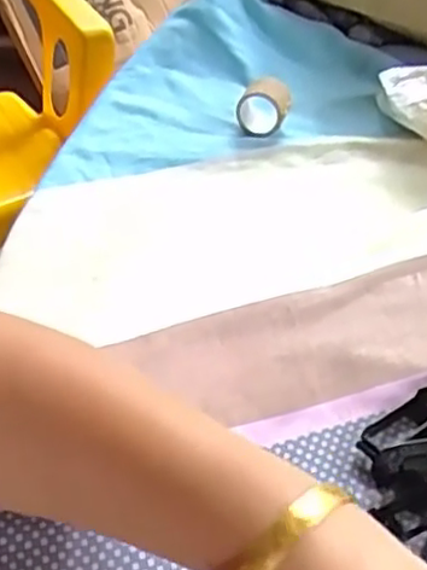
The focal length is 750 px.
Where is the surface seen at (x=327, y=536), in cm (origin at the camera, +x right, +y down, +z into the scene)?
(3.0, 6.8, 19.9)

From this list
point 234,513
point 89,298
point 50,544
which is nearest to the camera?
point 234,513

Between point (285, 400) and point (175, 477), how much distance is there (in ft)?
0.51

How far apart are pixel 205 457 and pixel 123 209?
300 millimetres

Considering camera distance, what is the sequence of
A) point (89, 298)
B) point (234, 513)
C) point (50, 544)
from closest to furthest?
point (234, 513), point (50, 544), point (89, 298)

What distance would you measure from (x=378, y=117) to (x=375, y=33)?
105 millimetres

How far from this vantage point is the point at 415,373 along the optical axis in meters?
0.40

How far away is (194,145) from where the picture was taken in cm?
54.6

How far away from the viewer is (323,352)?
40.1cm

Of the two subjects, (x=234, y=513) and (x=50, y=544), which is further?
(x=50, y=544)

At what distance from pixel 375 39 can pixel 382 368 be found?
1.205 feet

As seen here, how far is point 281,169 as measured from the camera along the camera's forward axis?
1.741 feet

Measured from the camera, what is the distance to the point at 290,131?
1.851 feet

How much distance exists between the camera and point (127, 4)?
206.9 centimetres

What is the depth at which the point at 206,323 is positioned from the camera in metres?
0.41

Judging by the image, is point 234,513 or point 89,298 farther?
point 89,298

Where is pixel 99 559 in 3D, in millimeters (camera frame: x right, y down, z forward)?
(-48, 116, 306)

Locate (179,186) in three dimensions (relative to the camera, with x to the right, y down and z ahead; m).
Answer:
(-0.024, -0.066, 0.521)

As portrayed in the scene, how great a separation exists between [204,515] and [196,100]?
0.41 meters

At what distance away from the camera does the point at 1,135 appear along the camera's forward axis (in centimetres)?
129.6

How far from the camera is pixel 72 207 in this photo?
1.621 ft

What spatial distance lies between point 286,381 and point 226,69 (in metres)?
0.32
